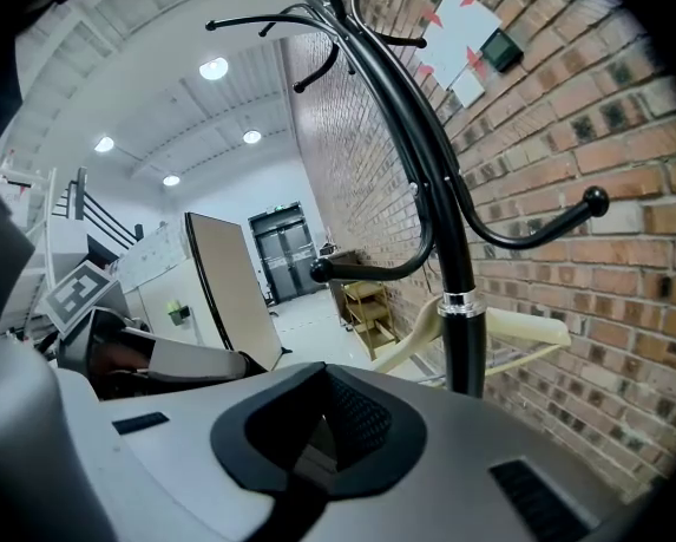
**Question:** Depth reading at point 299,223?
Options: 17.3 ft | 8.4 ft | 73.6 ft | 35.6 ft
**Answer:** 17.3 ft

**Question:** what depth is point 196,206 at
Options: 23.5 ft | 15.3 ft
**Answer:** 15.3 ft

**Question:** Need the camera-distance difference: point 249,280 minus point 366,306.
Options: 6.7 ft | 3.5 ft | 1.0 ft | 1.8 ft
**Answer:** 1.0 ft

**Question:** Between point 249,280 and point 366,306, what's the distance?
Options: 4.5 ft | 7.3 ft
**Answer:** 4.5 ft

**Question:** Can you tell if point 302,324 is more than 5 ft away from the camera?
Options: No | Yes
**Answer:** Yes

**Question:** Distance between point 196,206 and point 299,223 please
Options: 11.5 ft | 37.6 ft | 67.8 ft | 20.8 ft
**Answer:** 11.5 ft

